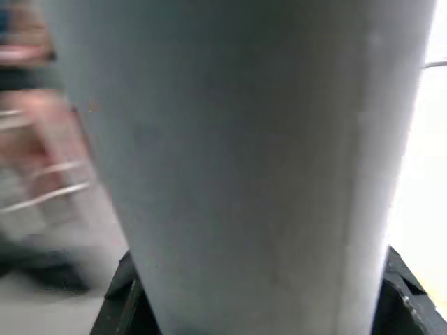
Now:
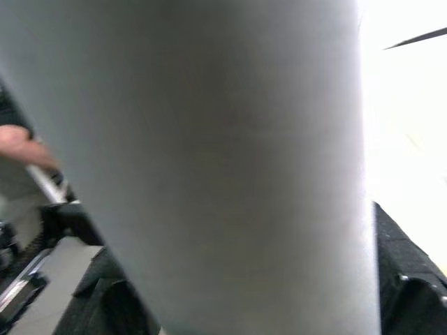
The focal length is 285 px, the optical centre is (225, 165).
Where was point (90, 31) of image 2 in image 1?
out of view
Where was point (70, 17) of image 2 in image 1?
out of view
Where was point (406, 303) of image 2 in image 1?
on the gripper
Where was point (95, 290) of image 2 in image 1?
on the gripper
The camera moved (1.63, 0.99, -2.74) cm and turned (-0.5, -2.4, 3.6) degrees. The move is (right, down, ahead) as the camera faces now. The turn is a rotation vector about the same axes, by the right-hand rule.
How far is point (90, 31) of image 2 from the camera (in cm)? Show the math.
In image 1: out of view, so can't triangulate
Depth ≈ 3.2 cm
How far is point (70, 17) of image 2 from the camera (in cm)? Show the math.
In image 1: out of view, so can't triangulate
Depth ≈ 3.1 cm
